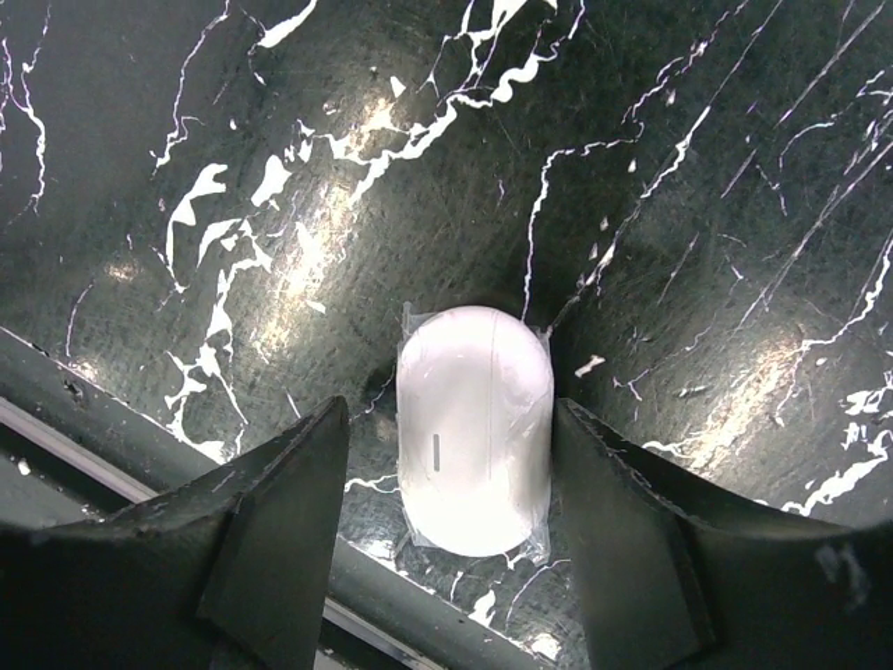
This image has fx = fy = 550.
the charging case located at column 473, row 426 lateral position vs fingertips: Right by 0.7cm
